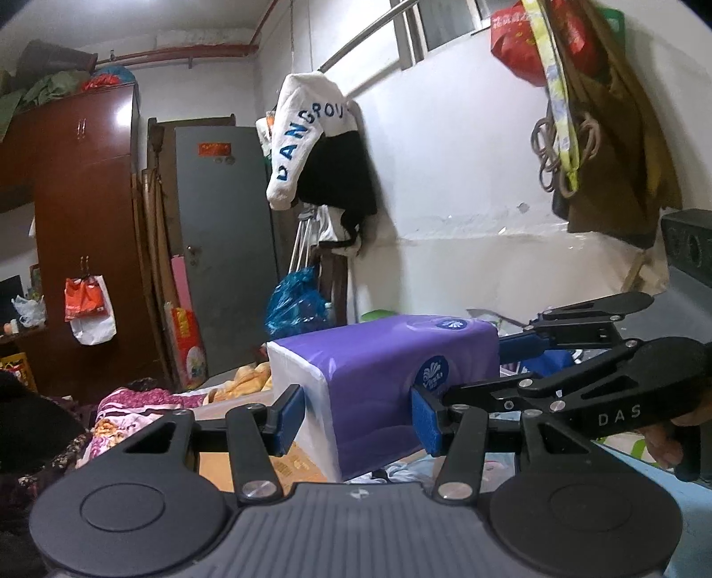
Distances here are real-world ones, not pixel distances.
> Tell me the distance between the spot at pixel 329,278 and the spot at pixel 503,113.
1.17 m
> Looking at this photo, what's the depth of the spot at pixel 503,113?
0.75 m
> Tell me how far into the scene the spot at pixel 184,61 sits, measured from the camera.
1.96 m
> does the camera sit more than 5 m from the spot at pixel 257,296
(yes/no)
No
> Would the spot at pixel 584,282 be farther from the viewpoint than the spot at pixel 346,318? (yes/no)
No
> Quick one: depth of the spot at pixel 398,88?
1.06 m
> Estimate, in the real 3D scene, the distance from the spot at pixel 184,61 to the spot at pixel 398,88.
2.33 m
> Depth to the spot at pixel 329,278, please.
1.71 m
